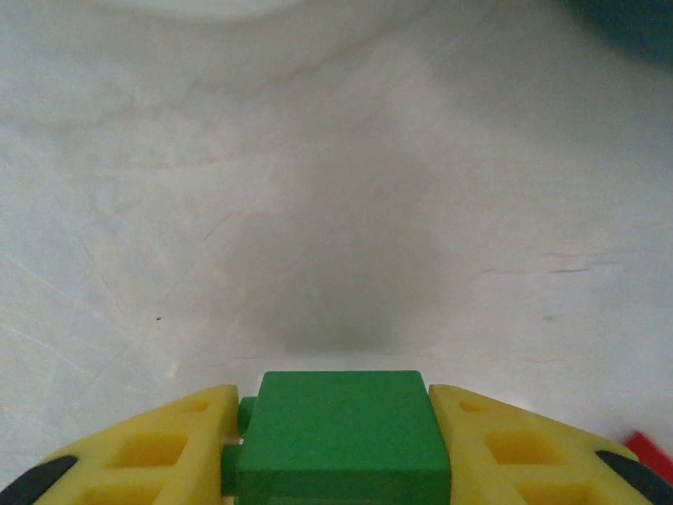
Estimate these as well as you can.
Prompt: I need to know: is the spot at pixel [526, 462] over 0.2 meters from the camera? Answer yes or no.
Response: No.

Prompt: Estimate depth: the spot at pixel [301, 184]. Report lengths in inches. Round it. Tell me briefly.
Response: Relative to the camera, the spot at pixel [301, 184] sits at a depth of 4 inches.

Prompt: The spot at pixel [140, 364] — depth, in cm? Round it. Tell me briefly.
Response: The distance between the lens and the spot at pixel [140, 364] is 12 centimeters.

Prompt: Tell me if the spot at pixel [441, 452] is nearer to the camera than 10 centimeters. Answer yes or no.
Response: Yes.

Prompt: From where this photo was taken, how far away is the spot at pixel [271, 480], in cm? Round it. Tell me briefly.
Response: Seen from the camera, the spot at pixel [271, 480] lies at a depth of 7 centimeters.

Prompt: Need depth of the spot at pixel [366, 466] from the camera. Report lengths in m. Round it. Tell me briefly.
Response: The spot at pixel [366, 466] is at a depth of 0.07 meters.

